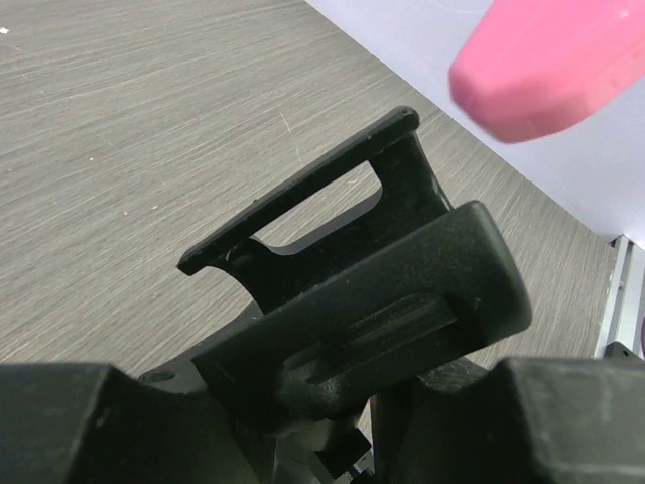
Guess how far the surface at [339, 182] is from the lens.
430 millimetres.
How far off is the surface at [633, 351] from whoever took this picture?
442 millimetres.
Using depth, how far is the surface at [633, 304] from the surface at [66, 186]?
587 millimetres.
If I'm looking through this camera, how far away is the surface at [633, 304]?
494 millimetres.
I'm wondering how far the surface at [377, 205] is from the surface at [633, 351].
488 millimetres.
